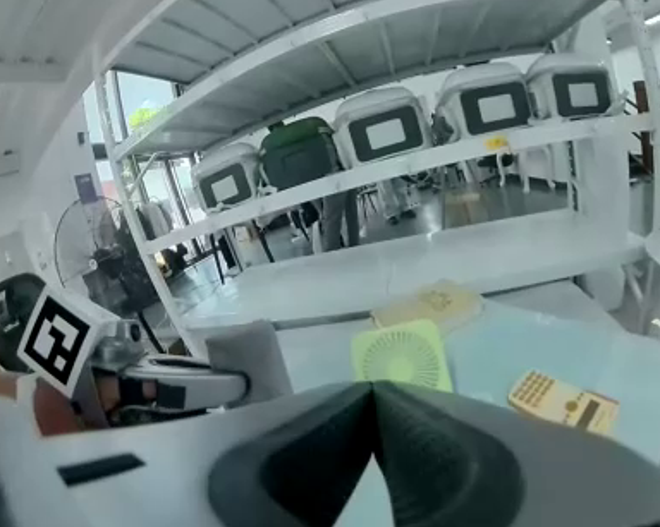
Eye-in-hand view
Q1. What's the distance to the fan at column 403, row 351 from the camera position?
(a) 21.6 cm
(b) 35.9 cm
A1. b

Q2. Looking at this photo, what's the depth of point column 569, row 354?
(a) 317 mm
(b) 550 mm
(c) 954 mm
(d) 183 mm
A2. a

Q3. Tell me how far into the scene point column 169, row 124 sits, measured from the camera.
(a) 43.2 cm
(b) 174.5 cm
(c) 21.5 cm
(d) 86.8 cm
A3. d

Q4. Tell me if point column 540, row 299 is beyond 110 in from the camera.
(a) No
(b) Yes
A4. a

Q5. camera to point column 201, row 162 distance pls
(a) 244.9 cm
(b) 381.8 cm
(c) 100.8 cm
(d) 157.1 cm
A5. c

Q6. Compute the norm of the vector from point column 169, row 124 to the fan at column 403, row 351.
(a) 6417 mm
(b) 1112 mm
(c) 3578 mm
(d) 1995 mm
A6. b

